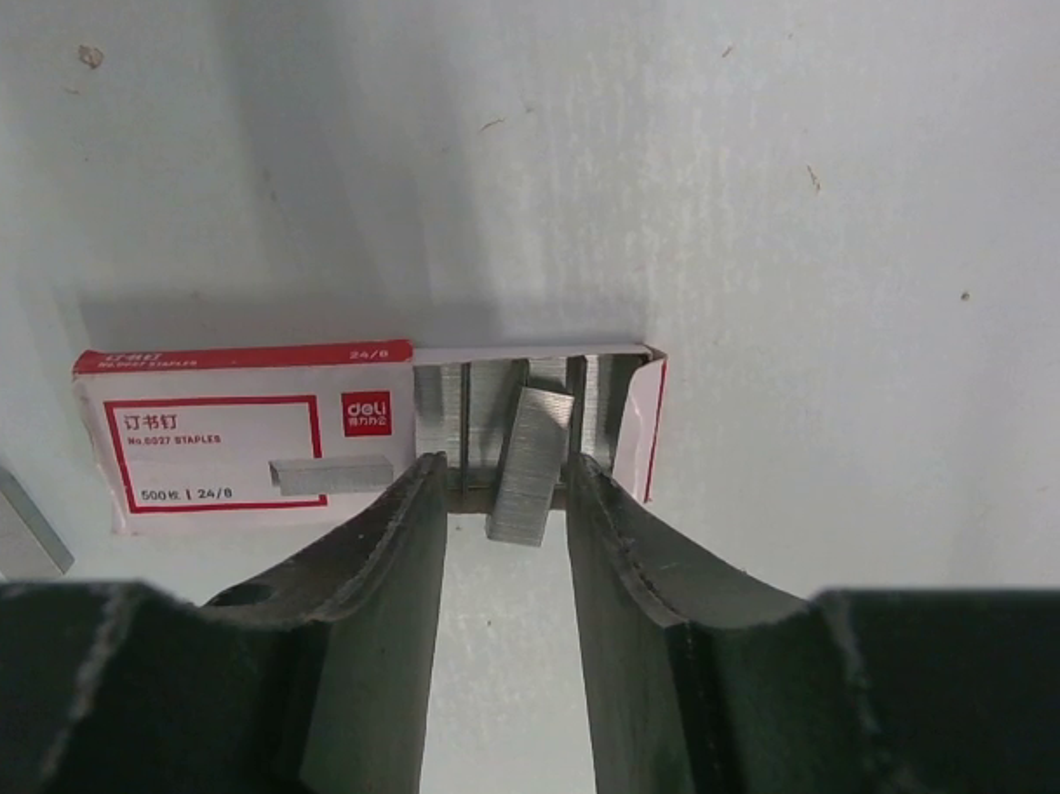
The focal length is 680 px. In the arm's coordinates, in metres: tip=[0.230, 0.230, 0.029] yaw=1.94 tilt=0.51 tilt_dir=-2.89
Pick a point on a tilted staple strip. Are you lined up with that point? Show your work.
Tilted staple strip: pixel (531, 458)
Going straight down, the gripper lands at: (504, 461)
Gap right in the picture: about 0.007 m
Gap up in the picture: about 0.001 m
Picture right, in the arm's axes = (cos(yaw), sin(yaw)) = (cos(1.94), sin(1.94)) = (-0.361, 0.933)
Picture up, in the arm's axes = (-sin(yaw), cos(yaw)) = (-0.933, -0.361)
Move = gap right * picture right + gap up * picture up = 0.007 * (-0.361, 0.933) + 0.001 * (-0.933, -0.361) = (-0.003, 0.006) m
Goal = tip + move = (0.230, 0.230) + (-0.003, 0.006) = (0.227, 0.236) m
Distance to move = sqrt((-0.003)^2 + 0.006^2) = 0.007 m
Lined up (within 0.02 m)? 0.007 < 0.02, so yes
